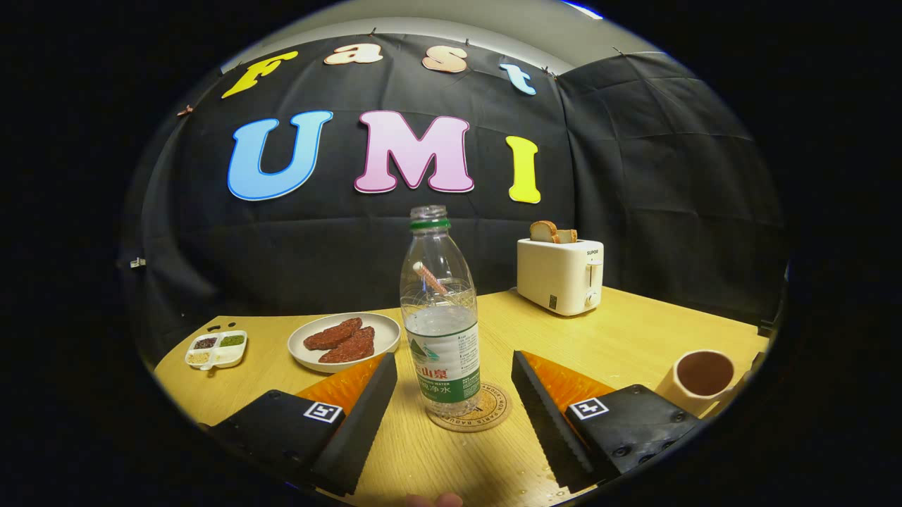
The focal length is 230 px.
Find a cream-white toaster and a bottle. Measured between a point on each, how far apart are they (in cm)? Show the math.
Cream-white toaster: at (559, 268), depth ≈ 41.8 cm
Bottle: at (437, 280), depth ≈ 16.3 cm
Offset in the image plane ≈ 20.9 cm
Depth offset = 41.8 − 16.3 = 25.5 cm
Distance = √(offset in the image plane² + depth offset²) = √(20.9² + 25.5²) = 33.0 cm
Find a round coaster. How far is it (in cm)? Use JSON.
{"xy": [490, 412], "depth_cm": 19.1}
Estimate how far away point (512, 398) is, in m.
0.217
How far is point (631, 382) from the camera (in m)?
0.196
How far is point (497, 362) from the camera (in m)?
0.300
